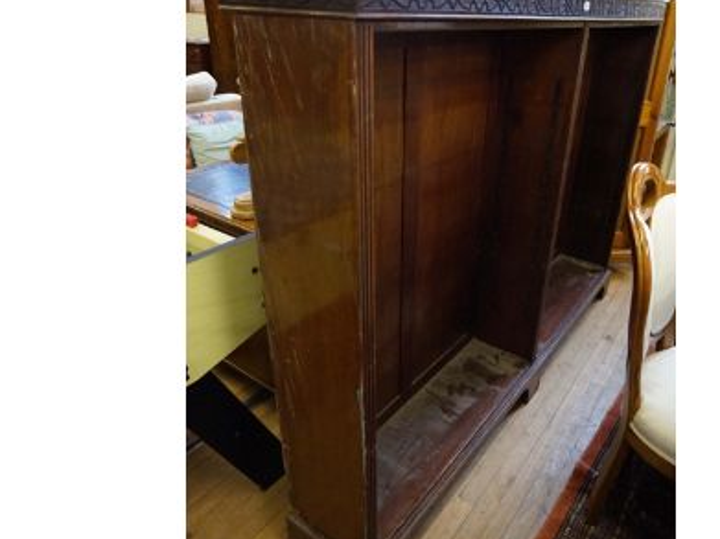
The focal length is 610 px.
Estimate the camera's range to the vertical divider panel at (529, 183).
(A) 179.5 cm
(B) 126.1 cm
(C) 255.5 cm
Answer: A
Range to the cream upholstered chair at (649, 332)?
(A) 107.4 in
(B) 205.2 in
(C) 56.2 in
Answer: C
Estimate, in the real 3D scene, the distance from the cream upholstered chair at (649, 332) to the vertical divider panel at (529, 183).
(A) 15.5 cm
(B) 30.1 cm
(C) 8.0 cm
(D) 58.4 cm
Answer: D
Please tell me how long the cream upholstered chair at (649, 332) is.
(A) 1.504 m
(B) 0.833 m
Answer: B
